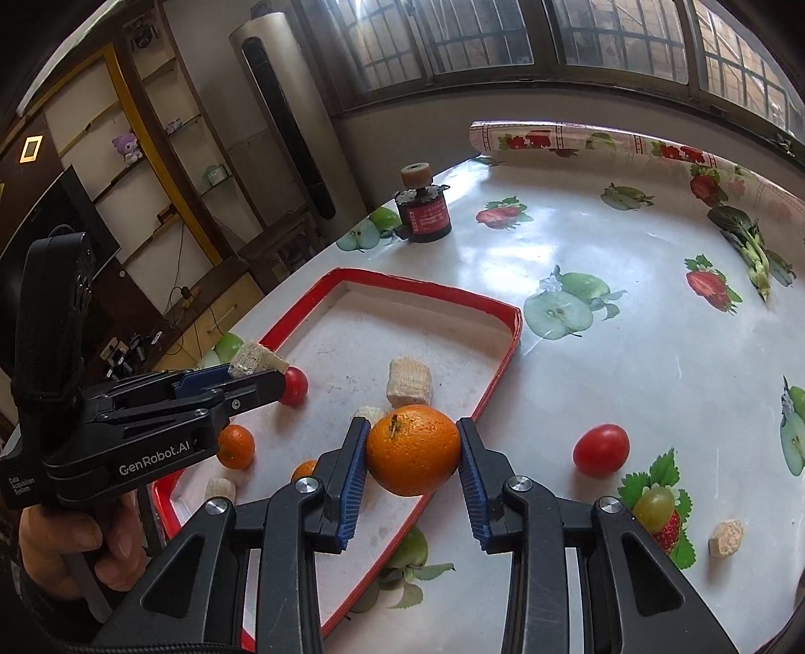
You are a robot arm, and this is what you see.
Operator: How wide is the small orange @ [415, 445], for grasping purposes? Tell me briefly.
Robot: About 32 mm.
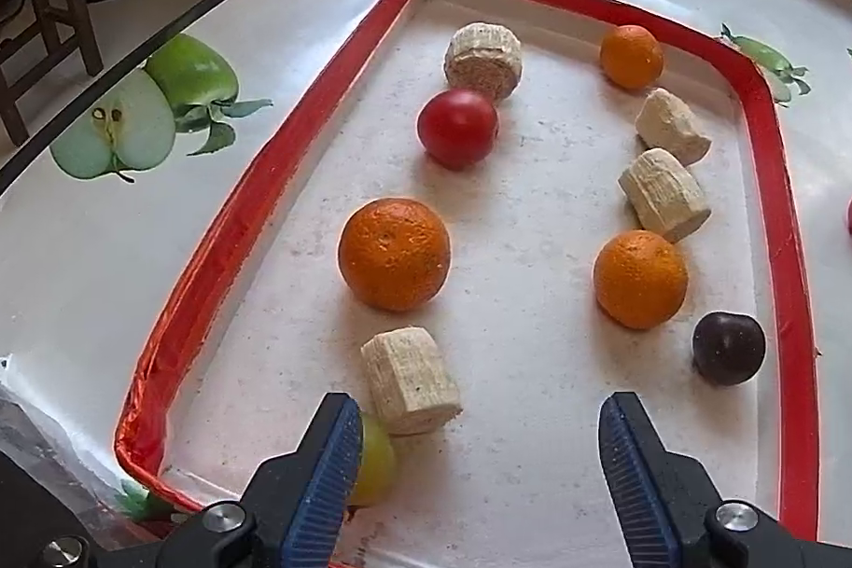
Operator: How wide is the red tomato @ [458, 123], for grasping purposes? Tell me briefly.
Robot: About 32 mm.
